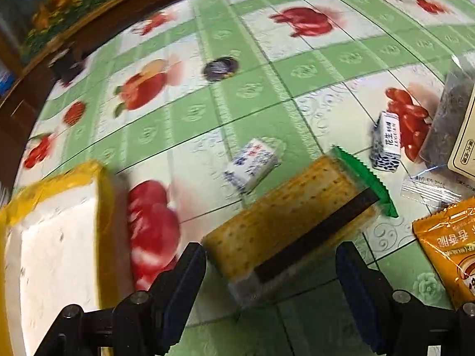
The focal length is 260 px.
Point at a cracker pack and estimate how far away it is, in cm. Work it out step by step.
Pixel: (295, 227)
Opposite edges: (274, 188), (319, 257)
Apparent span = sqrt((319 - 274)^2 + (257 - 188)^2) = 82 px
True span ≈ 4.4 cm
Depth = focal length * true span / apparent span = 260 * 4.4 / 82 = 14.0 cm
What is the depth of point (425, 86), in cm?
18.3
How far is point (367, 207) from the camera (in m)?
0.126
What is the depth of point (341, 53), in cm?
21.8
